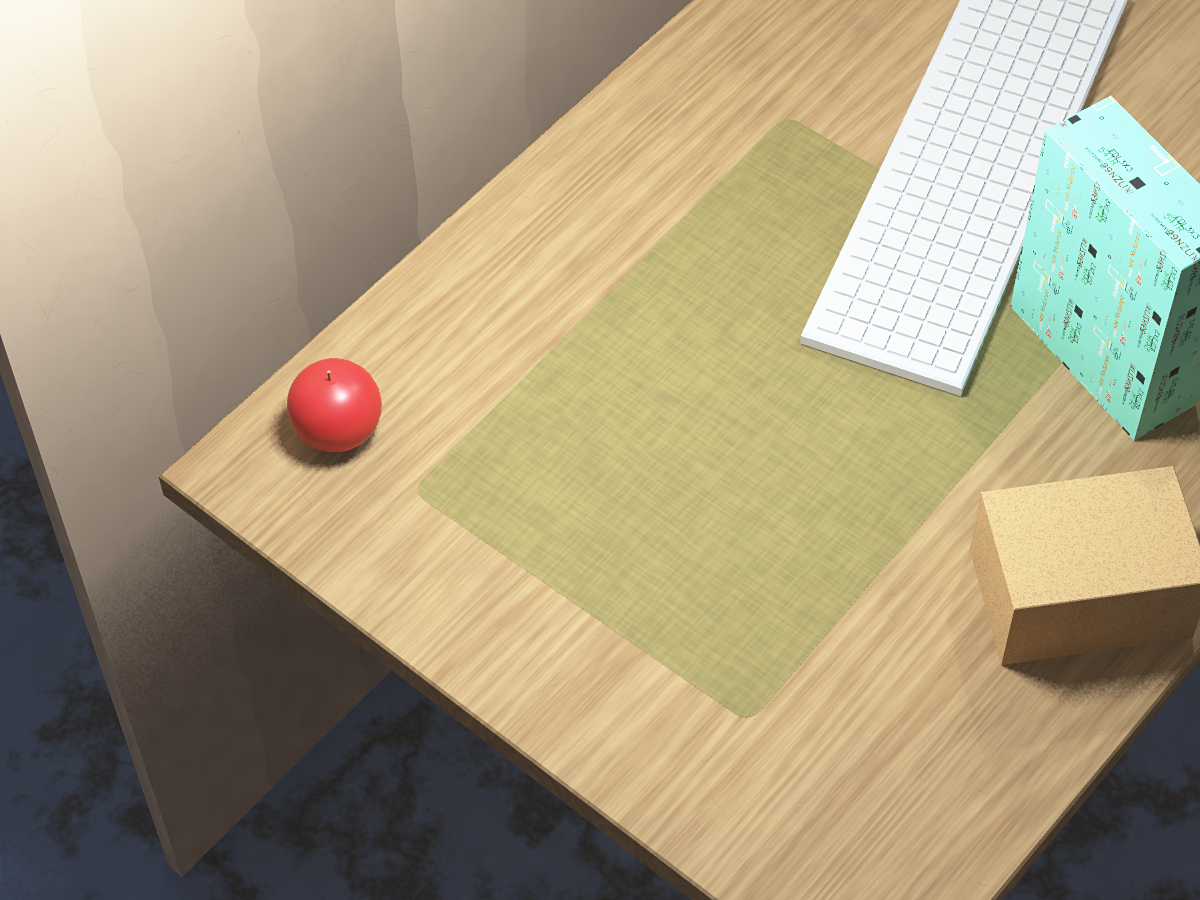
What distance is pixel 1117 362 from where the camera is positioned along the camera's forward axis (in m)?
1.948

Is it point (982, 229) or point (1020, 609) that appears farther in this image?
point (982, 229)

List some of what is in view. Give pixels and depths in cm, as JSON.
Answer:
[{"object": "keyboard", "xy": [959, 188], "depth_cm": 210.4}]

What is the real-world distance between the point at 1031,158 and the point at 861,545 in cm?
38.6

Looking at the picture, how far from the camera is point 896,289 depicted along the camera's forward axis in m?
2.045

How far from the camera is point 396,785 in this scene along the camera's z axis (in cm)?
282.1

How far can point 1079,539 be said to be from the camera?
184.3cm

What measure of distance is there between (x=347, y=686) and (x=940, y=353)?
103.0cm

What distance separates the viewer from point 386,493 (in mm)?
1965

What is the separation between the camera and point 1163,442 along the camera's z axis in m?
1.983

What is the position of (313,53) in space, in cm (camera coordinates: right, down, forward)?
(-22.8, -31.5, 210.0)

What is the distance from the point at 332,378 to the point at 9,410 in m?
1.259

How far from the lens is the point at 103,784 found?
9.272ft

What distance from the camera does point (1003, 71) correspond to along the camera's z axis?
2.170m

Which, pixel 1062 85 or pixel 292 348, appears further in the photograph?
pixel 292 348

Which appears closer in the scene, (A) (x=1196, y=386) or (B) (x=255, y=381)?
(A) (x=1196, y=386)

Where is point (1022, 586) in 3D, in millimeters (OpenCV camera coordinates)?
(291, 94, 1822)

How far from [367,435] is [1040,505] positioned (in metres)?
0.496
